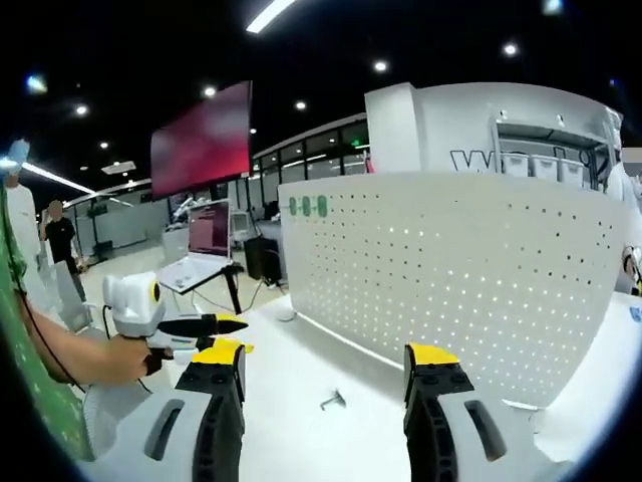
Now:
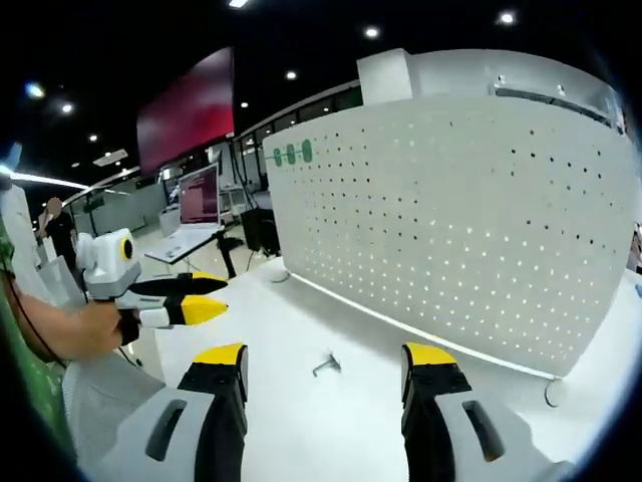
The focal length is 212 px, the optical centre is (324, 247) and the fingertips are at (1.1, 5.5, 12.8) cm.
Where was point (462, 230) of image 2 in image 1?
[460, 275]
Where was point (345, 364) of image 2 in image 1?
[350, 400]
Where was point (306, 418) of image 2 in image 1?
[314, 445]
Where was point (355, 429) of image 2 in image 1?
[359, 454]
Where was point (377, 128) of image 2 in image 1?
[390, 194]
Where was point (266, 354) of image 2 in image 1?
[276, 390]
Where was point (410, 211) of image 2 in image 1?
[414, 259]
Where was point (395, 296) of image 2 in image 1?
[397, 332]
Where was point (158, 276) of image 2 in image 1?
[183, 316]
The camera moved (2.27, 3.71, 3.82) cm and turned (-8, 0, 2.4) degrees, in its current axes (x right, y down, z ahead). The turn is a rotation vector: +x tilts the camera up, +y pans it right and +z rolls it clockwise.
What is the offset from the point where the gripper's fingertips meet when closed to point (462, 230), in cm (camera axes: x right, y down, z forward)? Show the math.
Match in image 1: (460, 275)
Lens distortion: too large to triangulate
Estimated depth ≈ 22.2 cm
Right of the camera ≈ 17.2 cm
Down from the camera ≈ -2.2 cm
From the fingertips = (right, down, depth) − fingertips = (17.2, -2.2, 22.2) − (1.1, 5.5, 12.8) = (16.1, -7.7, 9.4) cm
Between the fingers? no
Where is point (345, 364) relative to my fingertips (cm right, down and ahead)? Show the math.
Match in image 1: (350, 400)
Lens distortion: too large to triangulate
Estimated depth ≈ 29.4 cm
Right of the camera ≈ 3.3 cm
Down from the camera ≈ 18.3 cm
From the fingertips = (right, down, depth) − fingertips = (3.3, 18.3, 29.4) − (1.1, 5.5, 12.8) = (2.2, 12.8, 16.6) cm
Between the fingers? no
